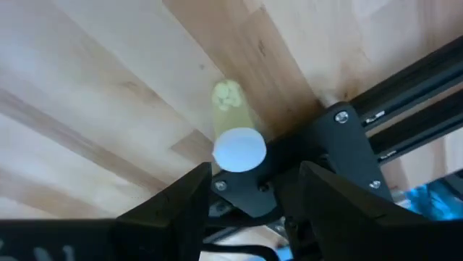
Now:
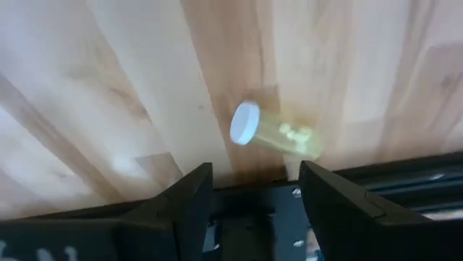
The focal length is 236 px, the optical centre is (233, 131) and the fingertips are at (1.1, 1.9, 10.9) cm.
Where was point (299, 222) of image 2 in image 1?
[361, 154]
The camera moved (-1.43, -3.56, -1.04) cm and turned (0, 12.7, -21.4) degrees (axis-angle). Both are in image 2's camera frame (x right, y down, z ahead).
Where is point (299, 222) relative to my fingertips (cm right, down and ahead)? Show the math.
Same point in image 1: (361, 154)
Lens distortion: small
Corrected for the turn = (361, 154) rotated by (0, -12.7, 21.4) degrees = (285, 184)
Parallax in y = 184 − 222 = -38 px
Pixels from centre = 184 − 131 = 53 px
Depth = (focal length × move down − pixels from centre × move ahead) / parallax = (236 × (-3.56) − 53 × (-1.04)) / (-38) = (-840.16 − (-55.12)) / (-38) = -785.04 / (-38) = 20.7 cm
Right of the camera = (x − centre x) × depth / focal length = (299 − 233) × 20.7 / 236 = 5.8 cm
Down from the camera = (y − centre y) × depth / focal length = (222 − 131) × 20.7 / 236 = 8.0 cm
From the fingertips = (right, down, depth) − fingertips = (5.8, 8.0, 20.7) − (1.1, 1.9, 10.9) = (4.7, 6.1, 9.8) cm
Would the fingertips close on that exact spot? no
